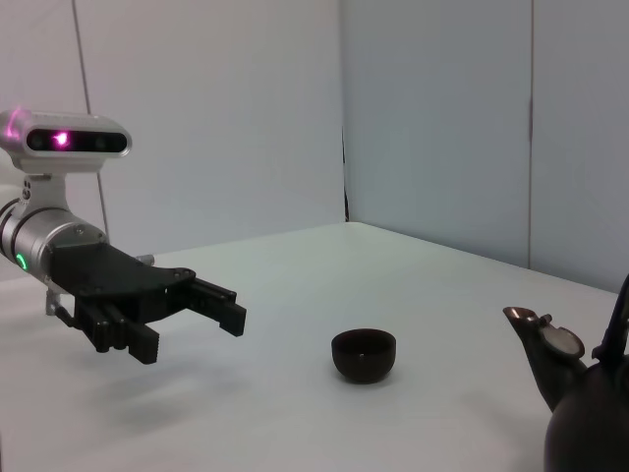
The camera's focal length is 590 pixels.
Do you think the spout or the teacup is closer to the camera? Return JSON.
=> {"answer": "spout"}
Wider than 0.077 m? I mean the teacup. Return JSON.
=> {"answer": false}
